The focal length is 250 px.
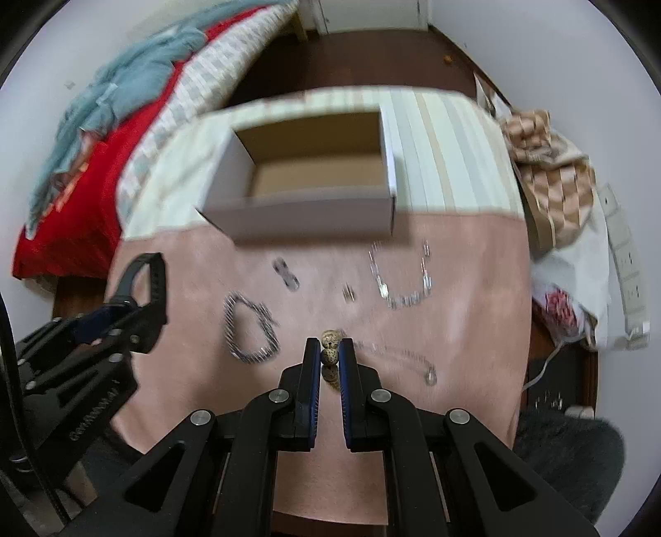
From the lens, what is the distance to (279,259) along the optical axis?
0.260 meters

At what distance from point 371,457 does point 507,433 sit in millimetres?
133

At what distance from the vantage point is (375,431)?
0.064 meters

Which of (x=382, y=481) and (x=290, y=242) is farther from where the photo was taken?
(x=290, y=242)

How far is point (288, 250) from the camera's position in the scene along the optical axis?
26.1 centimetres

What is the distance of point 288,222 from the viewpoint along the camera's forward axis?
24.1 cm

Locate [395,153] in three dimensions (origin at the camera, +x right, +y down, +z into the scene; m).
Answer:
(0.082, -0.156, 0.279)

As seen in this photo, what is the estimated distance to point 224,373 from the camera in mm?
232

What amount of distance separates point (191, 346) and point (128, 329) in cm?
14.1

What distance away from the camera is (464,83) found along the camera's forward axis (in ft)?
3.062

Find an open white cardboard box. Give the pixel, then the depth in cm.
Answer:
(306, 215), 22.6 cm

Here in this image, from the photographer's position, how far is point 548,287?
0.468 m

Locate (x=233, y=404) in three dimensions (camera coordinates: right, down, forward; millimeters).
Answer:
(-95, 124, 220)

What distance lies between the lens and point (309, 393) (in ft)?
0.259

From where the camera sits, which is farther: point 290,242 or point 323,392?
point 290,242

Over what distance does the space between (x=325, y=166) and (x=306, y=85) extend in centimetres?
122.8

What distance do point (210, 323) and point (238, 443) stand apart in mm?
226

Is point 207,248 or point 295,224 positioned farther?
point 207,248

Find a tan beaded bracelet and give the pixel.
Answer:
[331, 347]
